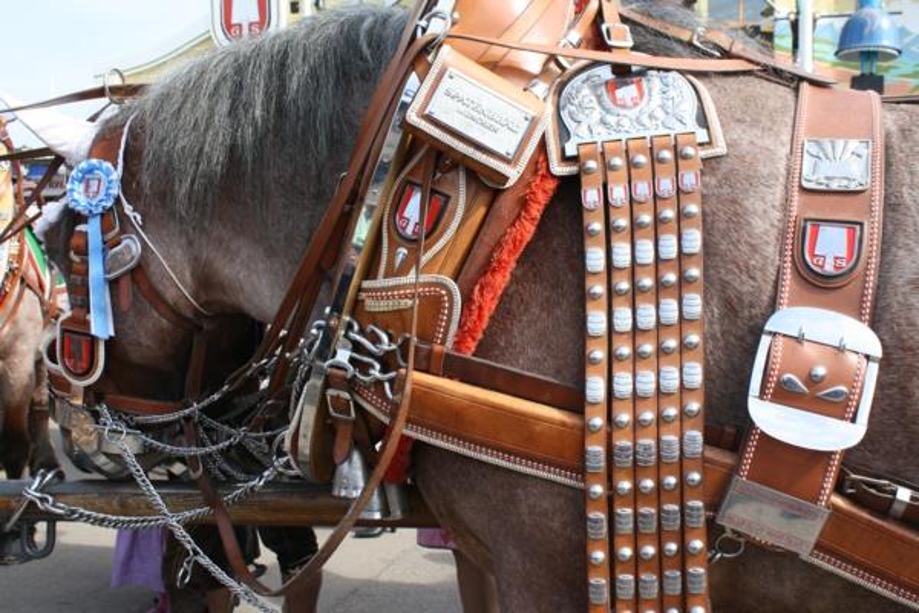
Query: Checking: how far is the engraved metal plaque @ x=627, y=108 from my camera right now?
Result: 160 cm.
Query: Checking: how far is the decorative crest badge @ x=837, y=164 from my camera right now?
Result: 155 cm.
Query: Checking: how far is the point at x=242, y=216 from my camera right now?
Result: 190 cm.
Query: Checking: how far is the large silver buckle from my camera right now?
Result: 149 cm.
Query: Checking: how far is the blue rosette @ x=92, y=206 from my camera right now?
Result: 197 cm.
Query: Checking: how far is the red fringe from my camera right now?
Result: 159 cm.
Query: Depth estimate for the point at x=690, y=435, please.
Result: 153 cm.
